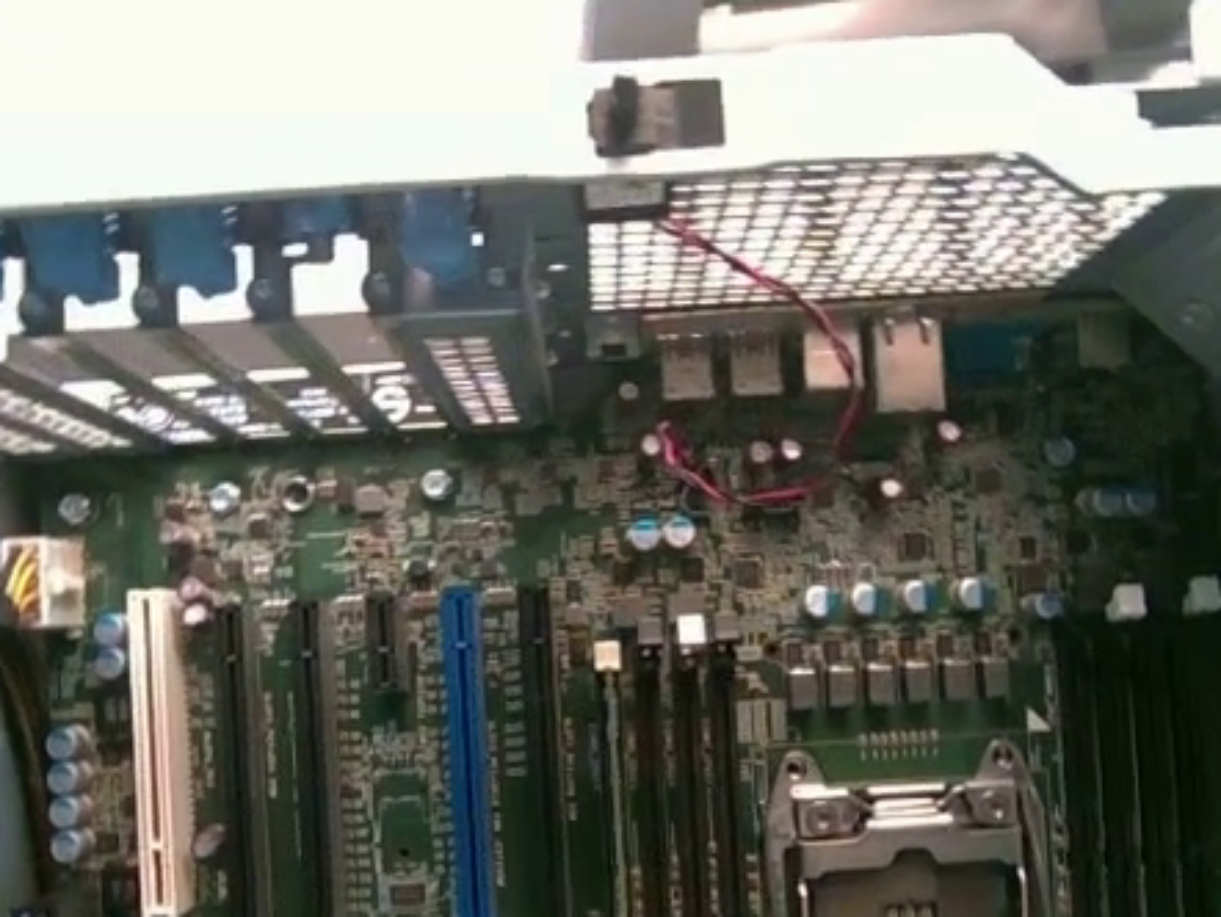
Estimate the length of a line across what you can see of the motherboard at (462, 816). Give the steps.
Physical size ≈ 30.9 cm
Edge pixels: (57, 841), (1201, 773)
Apparent size = √((1201 − 57)² + (841 − 773)²) = 1146 px
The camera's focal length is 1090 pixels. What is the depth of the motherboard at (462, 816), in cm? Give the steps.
Distance = focal length × physical size / apparent size = 1090 × 30.9 / 1146 = 29.4 cm
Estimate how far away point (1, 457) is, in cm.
28.9
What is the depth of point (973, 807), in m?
0.289
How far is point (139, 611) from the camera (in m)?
0.284
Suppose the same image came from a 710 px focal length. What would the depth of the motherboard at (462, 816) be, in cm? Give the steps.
Distance = focal length × physical size / apparent size = 710 × 30.9 / 1146 = 19.1 cm
